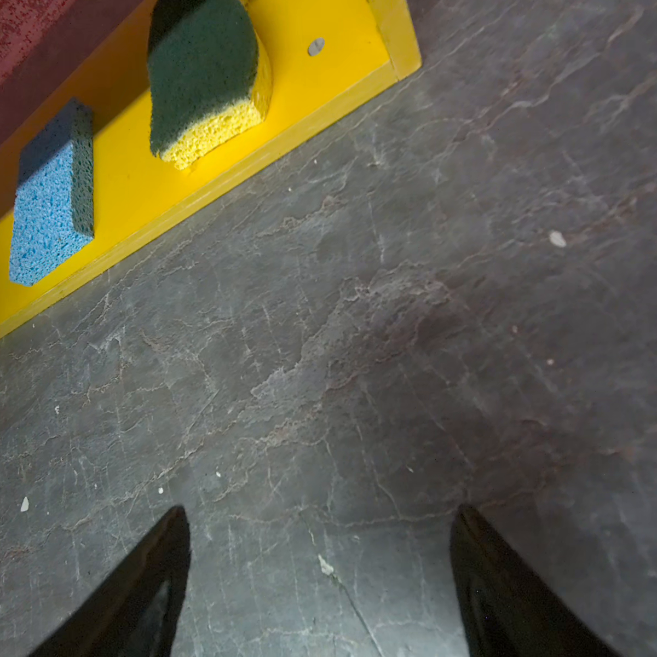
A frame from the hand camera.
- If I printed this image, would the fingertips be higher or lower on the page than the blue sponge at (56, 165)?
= lower
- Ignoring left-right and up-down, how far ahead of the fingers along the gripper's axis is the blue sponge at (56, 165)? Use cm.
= 22.3
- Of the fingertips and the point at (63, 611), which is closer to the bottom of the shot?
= the point at (63, 611)
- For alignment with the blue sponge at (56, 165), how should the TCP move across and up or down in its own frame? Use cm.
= 19.0 to the left, then 6.3 up
